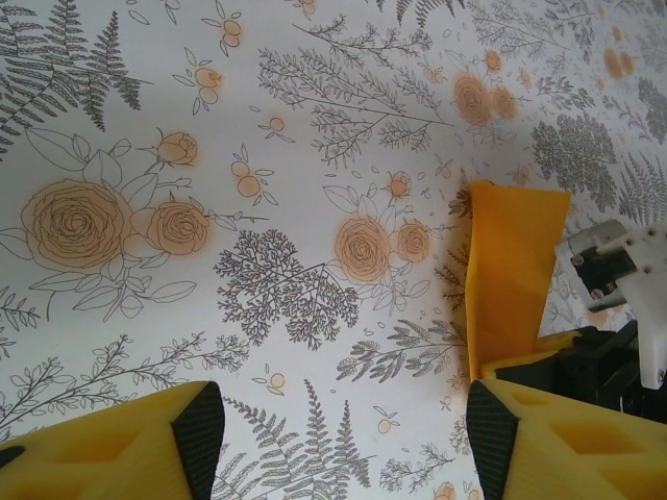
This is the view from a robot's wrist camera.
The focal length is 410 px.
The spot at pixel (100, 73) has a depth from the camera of 18.8 cm.
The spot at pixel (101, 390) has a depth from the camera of 16.8 cm.
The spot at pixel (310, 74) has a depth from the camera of 24.9 cm.
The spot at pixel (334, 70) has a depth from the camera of 25.9 cm.
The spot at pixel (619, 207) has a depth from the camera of 42.8 cm.
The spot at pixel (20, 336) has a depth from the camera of 15.7 cm.
